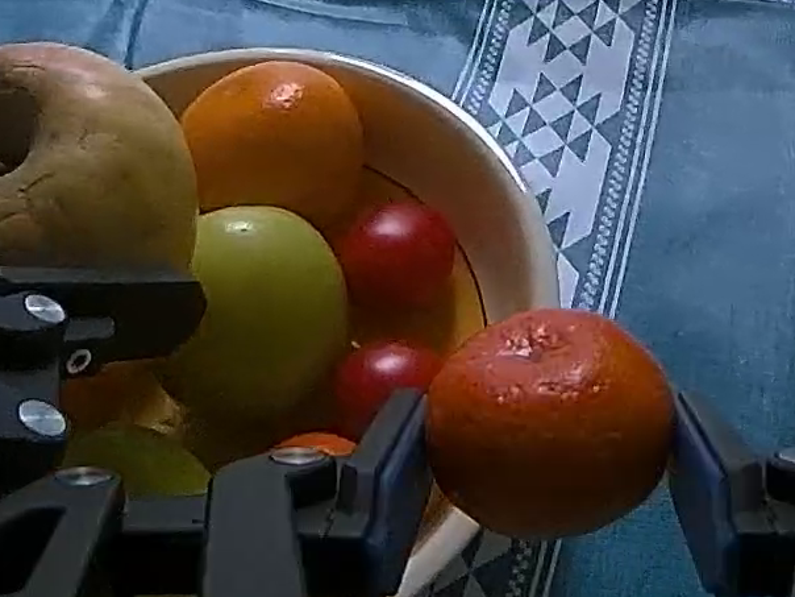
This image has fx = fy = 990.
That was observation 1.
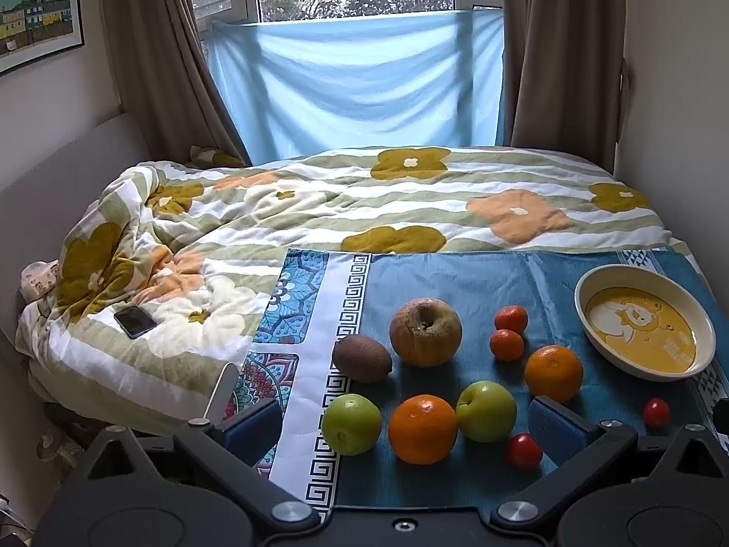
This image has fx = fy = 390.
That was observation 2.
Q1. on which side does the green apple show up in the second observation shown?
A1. right

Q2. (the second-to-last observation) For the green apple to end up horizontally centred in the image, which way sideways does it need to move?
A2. right

